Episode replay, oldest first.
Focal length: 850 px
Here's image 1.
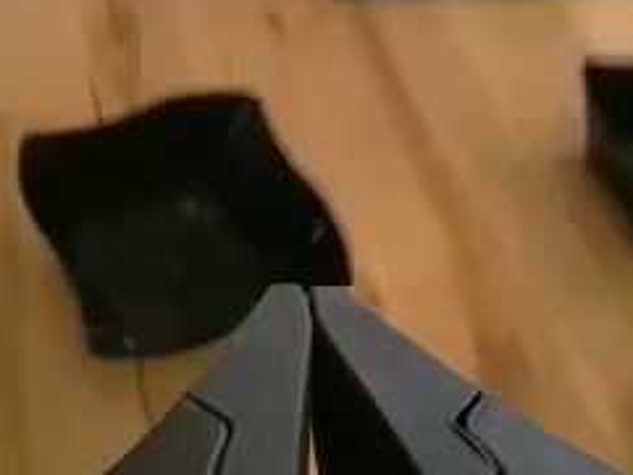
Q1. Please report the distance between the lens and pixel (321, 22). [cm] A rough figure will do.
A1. Close to 38 centimetres.

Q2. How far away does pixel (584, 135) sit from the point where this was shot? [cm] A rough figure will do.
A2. Depth: 37 centimetres.

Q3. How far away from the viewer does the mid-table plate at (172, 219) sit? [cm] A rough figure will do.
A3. It's roughly 30 centimetres from the lens.

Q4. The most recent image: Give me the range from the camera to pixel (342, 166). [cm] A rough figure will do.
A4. It's roughly 33 centimetres from the lens.

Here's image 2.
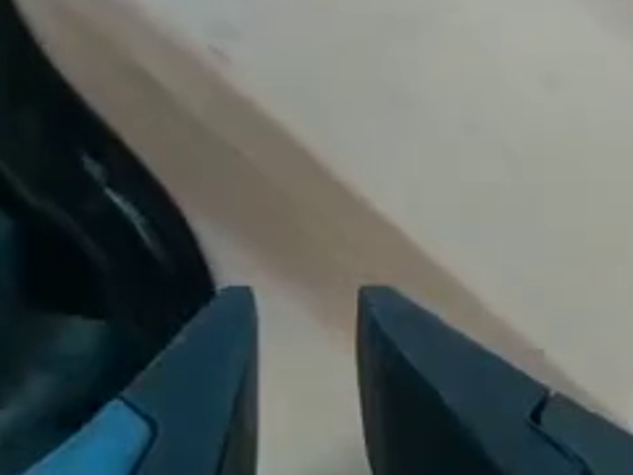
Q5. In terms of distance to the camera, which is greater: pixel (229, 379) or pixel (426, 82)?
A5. Pixel (426, 82) is further.

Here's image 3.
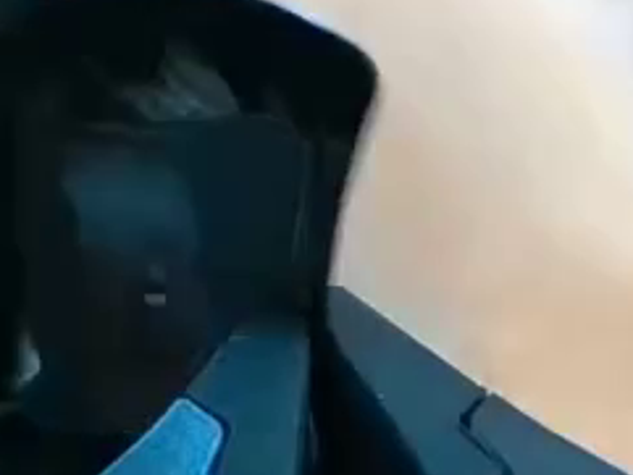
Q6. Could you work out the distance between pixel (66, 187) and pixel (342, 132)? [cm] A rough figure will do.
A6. About 4 centimetres.

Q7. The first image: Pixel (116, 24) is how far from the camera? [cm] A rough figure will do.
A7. 35 centimetres, roughly.

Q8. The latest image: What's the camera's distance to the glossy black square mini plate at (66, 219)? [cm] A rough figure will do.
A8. Maybe 13 centimetres.

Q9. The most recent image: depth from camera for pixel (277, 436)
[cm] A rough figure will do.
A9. About 7 centimetres.

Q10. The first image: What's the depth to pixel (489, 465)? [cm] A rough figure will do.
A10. 6 centimetres or so.

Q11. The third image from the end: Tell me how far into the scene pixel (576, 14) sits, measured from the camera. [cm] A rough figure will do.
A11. Its depth is about 41 centimetres.

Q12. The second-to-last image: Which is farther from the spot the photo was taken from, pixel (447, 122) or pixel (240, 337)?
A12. That's pixel (447, 122).

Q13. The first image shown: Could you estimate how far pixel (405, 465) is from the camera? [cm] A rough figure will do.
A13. Pixel (405, 465) sits about 7 centimetres away.

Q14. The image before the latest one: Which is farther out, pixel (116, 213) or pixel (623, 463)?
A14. Pixel (116, 213), by depth.

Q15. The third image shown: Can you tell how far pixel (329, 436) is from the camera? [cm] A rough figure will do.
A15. 9 centimetres.

